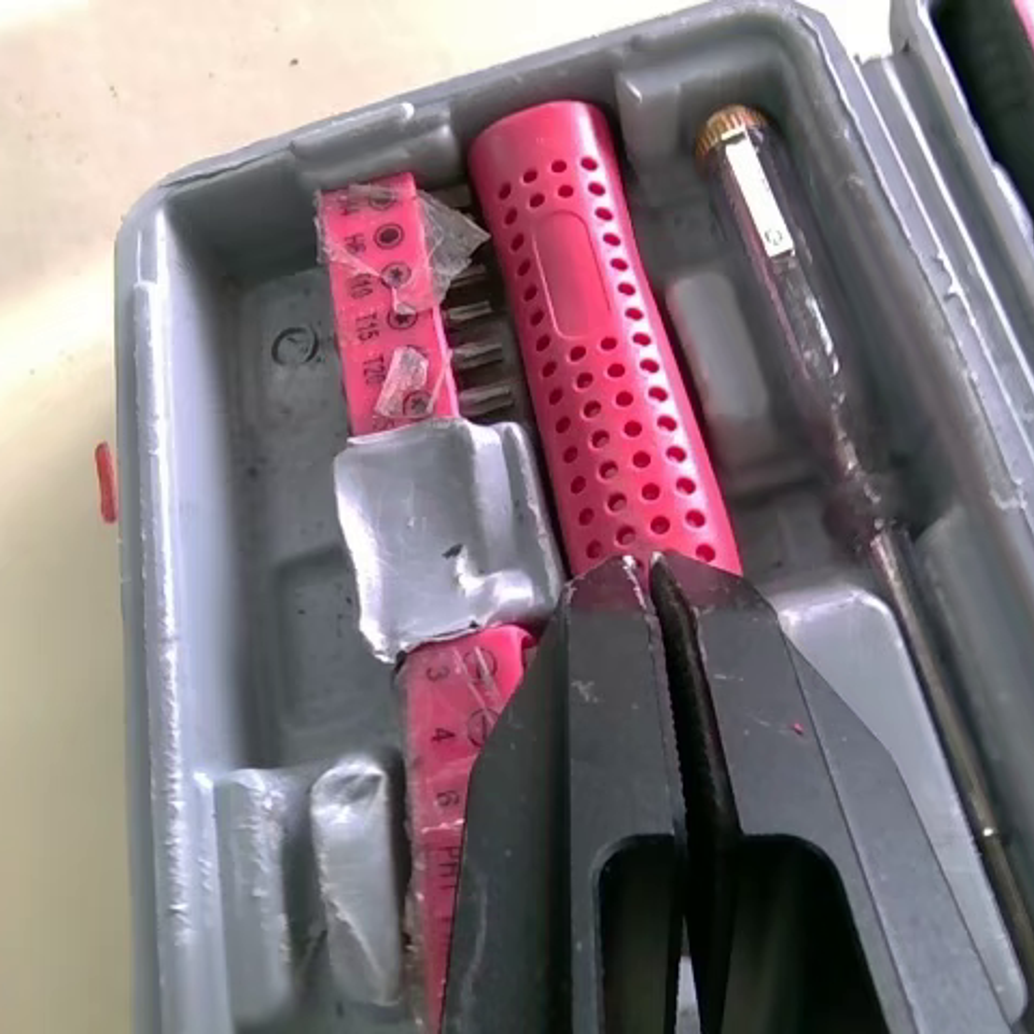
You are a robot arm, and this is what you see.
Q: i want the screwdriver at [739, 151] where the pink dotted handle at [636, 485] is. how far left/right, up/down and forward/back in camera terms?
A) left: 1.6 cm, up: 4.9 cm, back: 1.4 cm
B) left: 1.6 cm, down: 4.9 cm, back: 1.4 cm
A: B)
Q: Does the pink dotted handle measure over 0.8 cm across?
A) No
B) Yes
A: B)
